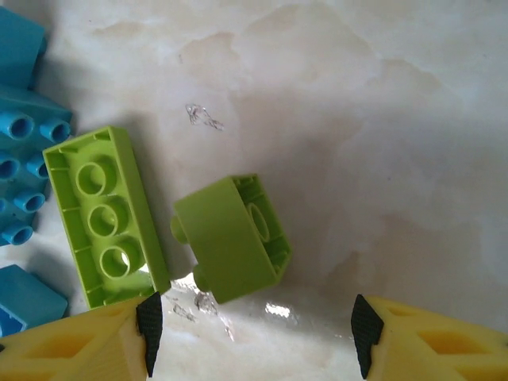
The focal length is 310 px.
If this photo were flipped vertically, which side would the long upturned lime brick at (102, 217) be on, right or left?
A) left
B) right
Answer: A) left
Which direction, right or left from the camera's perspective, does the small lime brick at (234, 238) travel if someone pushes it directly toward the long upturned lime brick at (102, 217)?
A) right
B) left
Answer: B) left
